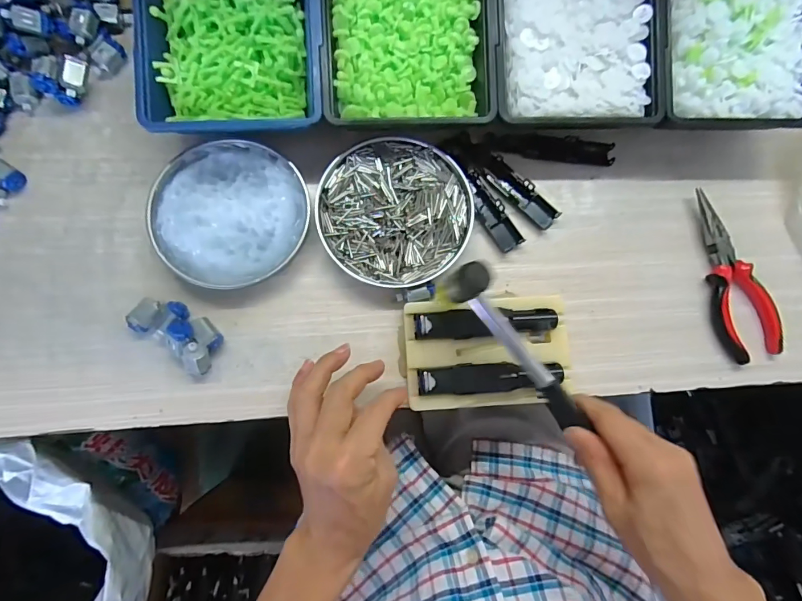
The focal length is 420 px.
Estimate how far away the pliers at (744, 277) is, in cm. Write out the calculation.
Edge pixels: (696, 188), (750, 361)
Real span across the view ≈ 16.8 cm
Span in the image = √((750 - 696)² + (361 - 188)²) = 181 px
Distance from the camera = focal length · real span / span in the image = 420 · 16.8 / 181 = 39.0 cm
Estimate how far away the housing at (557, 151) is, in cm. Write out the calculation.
Edge pixels: (483, 139), (611, 150)
Real span across the view ≈ 12.1 cm
Span in the image = √((611 - 483)² + (150 - 139)²) = 128 px
Distance from the camera = focal length · real span / span in the image = 420 · 12.1 / 128 = 39.7 cm
